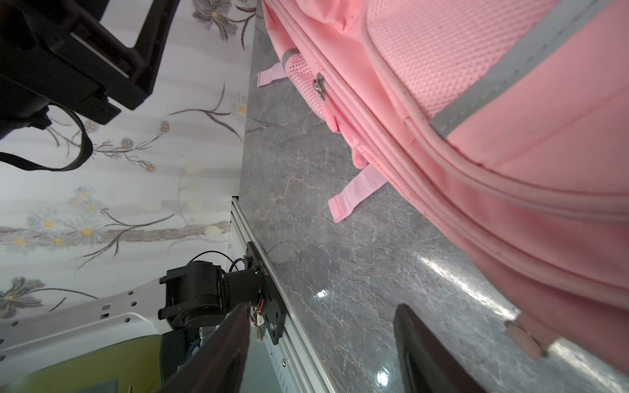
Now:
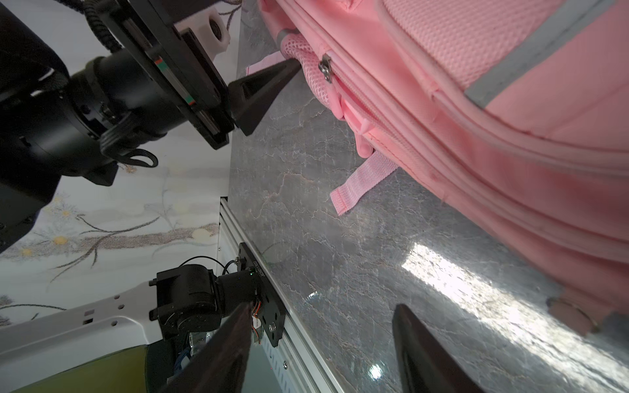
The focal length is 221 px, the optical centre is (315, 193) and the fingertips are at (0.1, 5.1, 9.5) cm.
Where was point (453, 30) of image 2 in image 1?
[423, 62]
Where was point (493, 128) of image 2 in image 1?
[451, 158]
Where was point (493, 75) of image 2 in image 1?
[456, 107]
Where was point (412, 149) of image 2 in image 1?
[391, 168]
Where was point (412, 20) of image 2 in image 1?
[390, 49]
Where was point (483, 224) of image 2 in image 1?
[455, 243]
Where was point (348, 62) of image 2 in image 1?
[338, 82]
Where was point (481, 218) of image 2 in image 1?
[452, 238]
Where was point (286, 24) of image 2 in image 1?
[288, 41]
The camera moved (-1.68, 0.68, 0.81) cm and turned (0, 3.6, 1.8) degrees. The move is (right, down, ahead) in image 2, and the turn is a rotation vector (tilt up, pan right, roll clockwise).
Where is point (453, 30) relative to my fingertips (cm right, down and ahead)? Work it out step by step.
In image 1: (423, 62)
Lens distortion: small
With the camera's turn undone = (423, 62) rotated by (0, -3.6, -1.8) degrees = (402, 63)
Shift in x = 402 - 453 = -51 px
Pixels from centre = 402 - 315 = 87 px
Depth = (focal length * move right - pixels from centre * move ahead) / shift = (221 * (-1.68) - 87 * 0.81) / (-51) = (-371.28 - 70.47) / (-51) = -441.75 / (-51) = 8.7 cm
Right of the camera ~ 5.4 cm
Down from the camera ~ -6.0 cm
From the fingertips = (right, down, depth) - fingertips = (5.4, -6.0, 8.7) - (0.1, 5.1, 9.5) = (5.3, -11.1, -0.8) cm
Is that point where the fingertips would close? no
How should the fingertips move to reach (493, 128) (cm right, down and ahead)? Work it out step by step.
In image 1: (451, 158)
Lens distortion: small
With the camera's turn undone = (451, 158) rotated by (0, -3.6, -1.8) degrees = (431, 155)
Shift in x = 431 - 493 = -62 px
Pixels from centre = 431 - 315 = 116 px
Depth = (focal length * move right - pixels from centre * move ahead) / shift = (221 * (-1.68) - 116 * 0.81) / (-62) = (-371.28 - 93.96) / (-62) = -465.24 / (-62) = 7.5 cm
Right of the camera ~ 6.0 cm
Down from the camera ~ -2.0 cm
From the fingertips = (right, down, depth) - fingertips = (6.0, -2.0, 7.5) - (0.1, 5.1, 9.5) = (5.9, -7.1, -2.0) cm
Is that point where the fingertips would close? no
